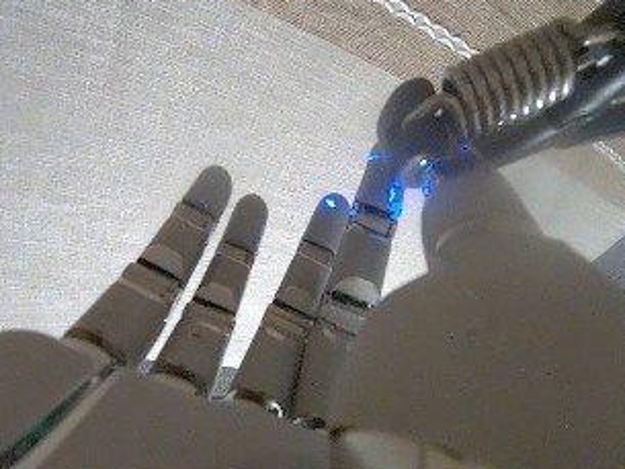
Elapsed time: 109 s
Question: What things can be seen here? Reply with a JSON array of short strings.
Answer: ["grey robotic hand", "dark cylindrical part with a ribbed coil", "pale woven fabric", "brown striped fabric"]

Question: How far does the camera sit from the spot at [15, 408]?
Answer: 2.2 inches.

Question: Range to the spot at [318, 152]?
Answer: 20.7 inches.

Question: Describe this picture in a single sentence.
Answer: A grey robotic hand reaches over a pale woven fabric surface, with a dark part wrapped in a ribbed coil at the upper right and small blue glints near the fingertips.

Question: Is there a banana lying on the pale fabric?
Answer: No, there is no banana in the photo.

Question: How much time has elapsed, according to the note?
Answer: The elapsed time is 109 seconds.

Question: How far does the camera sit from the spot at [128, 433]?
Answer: 2.3 inches.

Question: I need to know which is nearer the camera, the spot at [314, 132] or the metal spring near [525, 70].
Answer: The metal spring near [525, 70].

